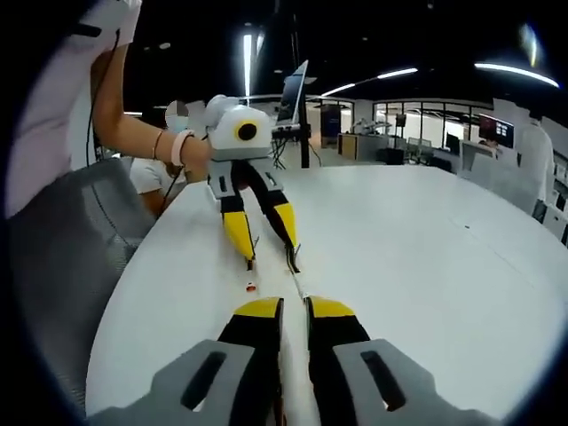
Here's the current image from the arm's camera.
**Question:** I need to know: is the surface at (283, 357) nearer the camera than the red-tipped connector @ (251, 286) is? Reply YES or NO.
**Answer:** YES

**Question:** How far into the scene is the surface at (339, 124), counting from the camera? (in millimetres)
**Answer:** Approximately 5317 mm.

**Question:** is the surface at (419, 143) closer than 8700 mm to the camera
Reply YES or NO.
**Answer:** YES

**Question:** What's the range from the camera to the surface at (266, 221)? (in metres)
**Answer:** It's roughly 0.310 m from the lens.

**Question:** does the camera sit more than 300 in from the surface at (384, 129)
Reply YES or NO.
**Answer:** NO

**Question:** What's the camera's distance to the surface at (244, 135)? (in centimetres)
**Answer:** Approximately 19.8 cm.

